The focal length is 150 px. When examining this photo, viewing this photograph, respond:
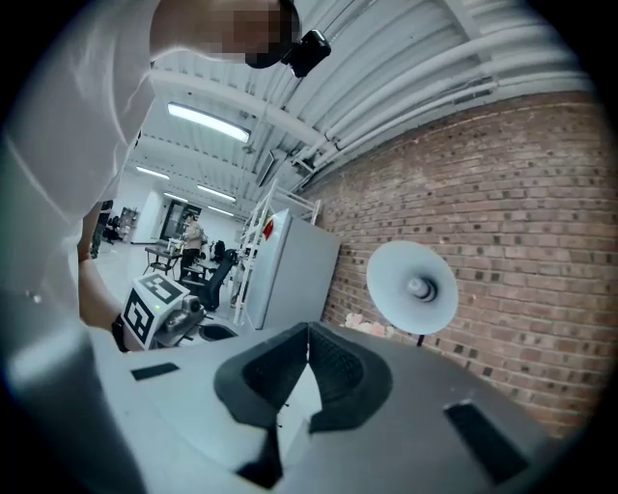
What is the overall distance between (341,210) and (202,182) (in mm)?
5252

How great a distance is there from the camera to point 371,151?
4.767ft

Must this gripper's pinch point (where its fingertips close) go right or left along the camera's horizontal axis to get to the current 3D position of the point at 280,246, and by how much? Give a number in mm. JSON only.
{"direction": "left", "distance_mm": 206}

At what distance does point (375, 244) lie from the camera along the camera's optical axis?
1.127 metres

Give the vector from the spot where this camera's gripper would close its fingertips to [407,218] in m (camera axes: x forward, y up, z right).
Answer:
(0.812, 0.247, 0.713)

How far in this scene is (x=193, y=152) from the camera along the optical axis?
8.951ft

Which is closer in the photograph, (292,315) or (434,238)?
(434,238)

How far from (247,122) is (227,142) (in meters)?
0.876

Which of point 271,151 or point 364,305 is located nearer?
point 364,305

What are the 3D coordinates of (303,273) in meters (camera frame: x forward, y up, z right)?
(1.165, -0.227, -0.046)

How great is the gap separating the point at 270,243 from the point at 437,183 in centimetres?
131.6

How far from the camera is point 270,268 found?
1.034m

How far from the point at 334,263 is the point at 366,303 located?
46.4cm

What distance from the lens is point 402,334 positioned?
724 mm

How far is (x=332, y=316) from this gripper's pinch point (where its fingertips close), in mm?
1333

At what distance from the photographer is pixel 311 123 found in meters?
1.767

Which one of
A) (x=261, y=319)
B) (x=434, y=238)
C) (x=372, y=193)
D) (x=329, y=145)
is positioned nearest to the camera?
(x=434, y=238)

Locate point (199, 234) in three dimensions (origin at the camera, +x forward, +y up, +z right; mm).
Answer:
(2847, 243, -2500)

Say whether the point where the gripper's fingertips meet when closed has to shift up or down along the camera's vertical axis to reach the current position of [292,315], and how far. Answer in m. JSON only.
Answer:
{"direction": "down", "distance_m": 0.507}

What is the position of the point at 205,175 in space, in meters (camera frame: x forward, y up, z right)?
(3.830, 2.274, -3.354)

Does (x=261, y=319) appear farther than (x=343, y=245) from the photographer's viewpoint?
No

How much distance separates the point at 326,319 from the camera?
1.315 metres

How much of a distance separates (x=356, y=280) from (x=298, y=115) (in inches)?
89.99

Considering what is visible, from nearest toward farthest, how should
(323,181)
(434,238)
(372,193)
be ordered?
(434,238)
(372,193)
(323,181)

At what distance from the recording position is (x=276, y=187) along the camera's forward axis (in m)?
1.700

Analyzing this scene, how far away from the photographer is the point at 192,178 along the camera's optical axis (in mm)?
4101

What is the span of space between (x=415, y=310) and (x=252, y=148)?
2.695m
